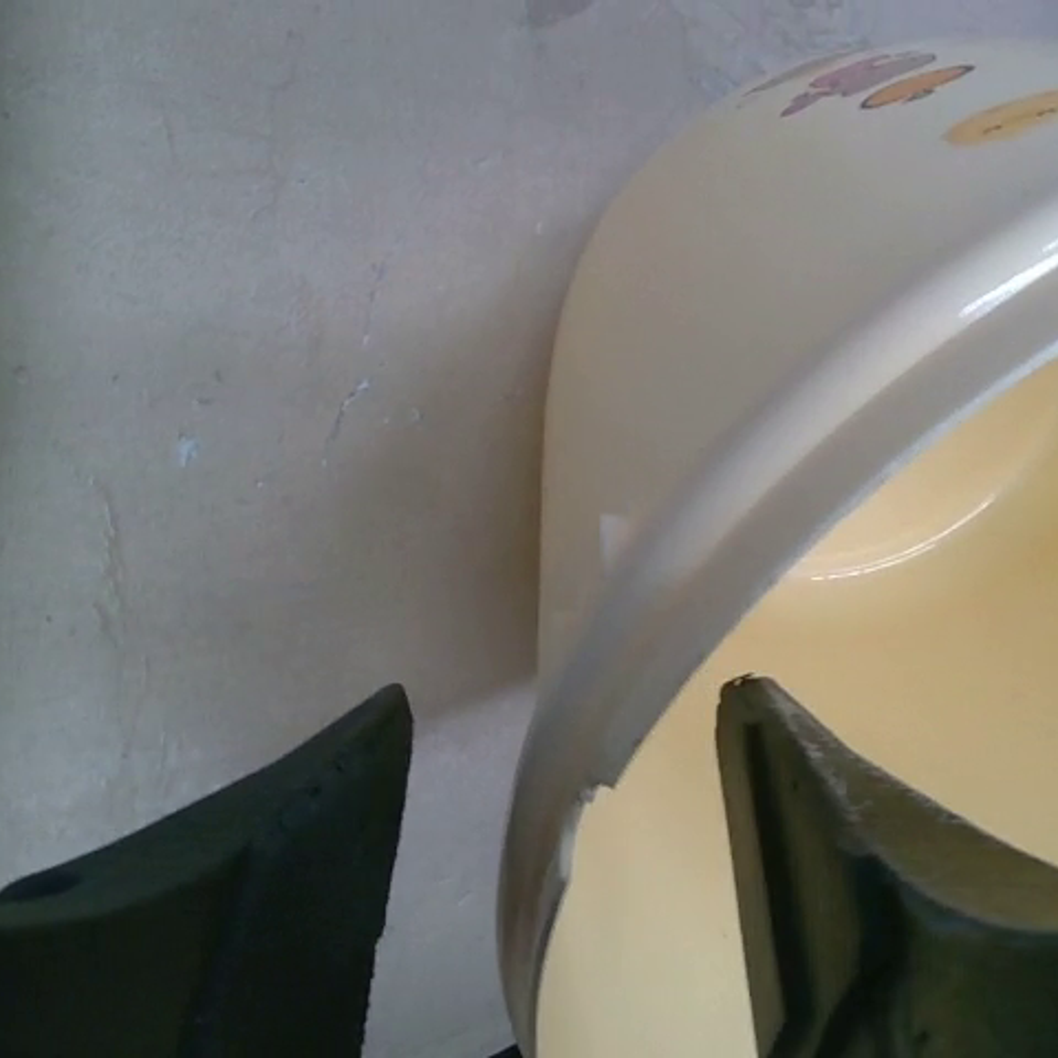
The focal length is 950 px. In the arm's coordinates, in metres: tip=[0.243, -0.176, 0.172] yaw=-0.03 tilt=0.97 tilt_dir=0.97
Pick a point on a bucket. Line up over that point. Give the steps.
Bucket: pixel (964, 541)
Spot straight below the gripper: (255, 594)
Gap right in the picture: about 0.152 m
Gap up in the picture: about 0.017 m
Picture right, in the arm's axes = (cos(yaw), sin(yaw)) = (cos(-0.03), sin(-0.03)) = (1.000, -0.030)
Picture up, in the arm's axes = (-sin(yaw), cos(yaw)) = (0.030, 1.000)
Move = gap right * picture right + gap up * picture up = 0.152 * (1.000, -0.030) + 0.017 * (0.030, 1.000) = (0.153, 0.012) m
Target = tip + move = (0.243, -0.176) + (0.153, 0.012) = (0.396, -0.164) m
Length of the move = sqrt(0.153^2 + 0.012^2) = 0.153 m
Lined up to begin with (within 0.02 m)? 0.153 >= 0.02, so no
